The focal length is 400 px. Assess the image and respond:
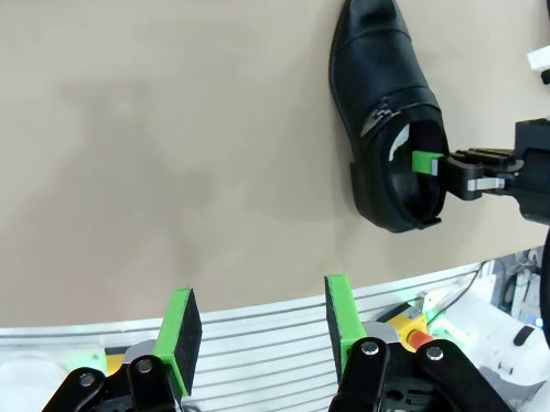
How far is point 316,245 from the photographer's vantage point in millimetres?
459

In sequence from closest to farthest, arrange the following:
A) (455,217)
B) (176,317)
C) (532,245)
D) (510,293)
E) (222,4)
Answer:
(176,317)
(222,4)
(455,217)
(532,245)
(510,293)

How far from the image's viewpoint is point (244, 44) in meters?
0.372

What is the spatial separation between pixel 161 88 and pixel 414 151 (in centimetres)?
25.4

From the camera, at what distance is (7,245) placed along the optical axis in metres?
0.323

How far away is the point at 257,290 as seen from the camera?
44.1cm

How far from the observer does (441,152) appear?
0.372m

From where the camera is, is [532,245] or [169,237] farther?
[532,245]

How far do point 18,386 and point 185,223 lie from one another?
1.127ft

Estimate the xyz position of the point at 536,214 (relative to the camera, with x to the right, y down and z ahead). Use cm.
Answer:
(22.0, 0.9, 28.8)

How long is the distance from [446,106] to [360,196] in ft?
0.647

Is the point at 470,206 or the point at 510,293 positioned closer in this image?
the point at 470,206

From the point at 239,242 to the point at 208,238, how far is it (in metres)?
0.034

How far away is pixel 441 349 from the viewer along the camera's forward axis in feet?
0.326

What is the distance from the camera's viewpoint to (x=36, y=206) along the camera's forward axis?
32.8cm

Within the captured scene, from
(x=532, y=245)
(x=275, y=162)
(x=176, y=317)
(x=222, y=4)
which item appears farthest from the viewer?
(x=532, y=245)

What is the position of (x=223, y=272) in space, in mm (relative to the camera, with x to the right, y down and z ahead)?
(-55, 71, 420)

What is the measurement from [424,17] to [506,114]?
0.225 metres

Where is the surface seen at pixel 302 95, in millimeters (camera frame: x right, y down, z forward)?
(30, -116, 409)

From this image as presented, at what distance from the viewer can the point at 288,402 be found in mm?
681

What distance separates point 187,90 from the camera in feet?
1.187

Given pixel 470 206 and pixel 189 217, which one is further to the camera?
pixel 470 206

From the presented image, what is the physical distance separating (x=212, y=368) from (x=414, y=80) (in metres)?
0.508
